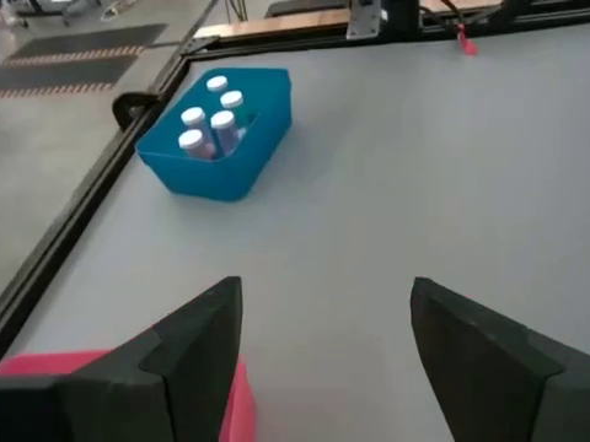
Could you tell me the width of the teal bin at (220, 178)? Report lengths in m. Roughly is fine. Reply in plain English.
The width across the teal bin at (220, 178) works out to 0.21 m.

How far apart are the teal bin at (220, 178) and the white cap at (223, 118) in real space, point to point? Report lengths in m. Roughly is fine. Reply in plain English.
A straight line from the teal bin at (220, 178) to the white cap at (223, 118) would be 0.08 m long.

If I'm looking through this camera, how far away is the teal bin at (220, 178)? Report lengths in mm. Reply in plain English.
Looking through the camera, the teal bin at (220, 178) is about 437 mm away.

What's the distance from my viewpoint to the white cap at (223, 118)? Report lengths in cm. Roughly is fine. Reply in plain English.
In this image, the depth of the white cap at (223, 118) is roughly 47 cm.

